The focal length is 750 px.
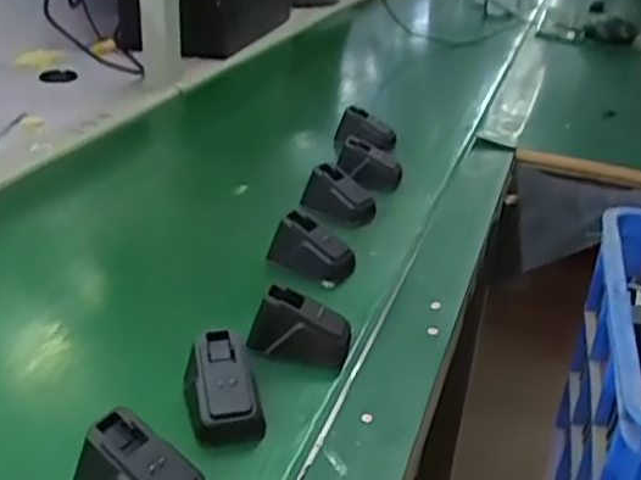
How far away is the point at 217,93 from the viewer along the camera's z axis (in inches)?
41.52

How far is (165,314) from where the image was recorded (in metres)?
1.206

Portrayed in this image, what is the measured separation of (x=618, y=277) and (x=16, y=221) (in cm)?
87.7

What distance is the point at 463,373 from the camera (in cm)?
110.3

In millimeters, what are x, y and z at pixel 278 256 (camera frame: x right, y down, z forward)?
(-35, 14, 624)

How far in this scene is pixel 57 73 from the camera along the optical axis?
1.100 metres

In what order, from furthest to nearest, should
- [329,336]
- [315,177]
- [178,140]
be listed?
[178,140] > [315,177] > [329,336]

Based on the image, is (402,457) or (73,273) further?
(73,273)

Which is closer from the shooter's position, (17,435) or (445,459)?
(445,459)

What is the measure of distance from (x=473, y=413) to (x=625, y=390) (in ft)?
2.225

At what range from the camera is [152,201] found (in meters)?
1.084

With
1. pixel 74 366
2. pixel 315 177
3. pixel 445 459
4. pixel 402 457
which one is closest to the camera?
pixel 402 457

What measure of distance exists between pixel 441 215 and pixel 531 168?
10.22 inches

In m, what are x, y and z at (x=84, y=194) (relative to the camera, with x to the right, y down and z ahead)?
(-0.348, -0.067, 1.100)

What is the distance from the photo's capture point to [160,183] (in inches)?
41.73

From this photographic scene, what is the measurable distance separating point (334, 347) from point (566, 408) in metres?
0.469

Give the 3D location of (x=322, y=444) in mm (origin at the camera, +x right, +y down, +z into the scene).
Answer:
(1, 119, 432)

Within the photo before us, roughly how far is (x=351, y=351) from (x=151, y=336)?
0.786 meters

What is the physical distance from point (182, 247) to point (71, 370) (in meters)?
0.359

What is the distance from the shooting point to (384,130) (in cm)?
89.5

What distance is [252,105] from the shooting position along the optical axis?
3.638 ft

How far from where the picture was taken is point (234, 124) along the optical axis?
1.058 meters

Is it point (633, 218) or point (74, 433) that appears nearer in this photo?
point (633, 218)
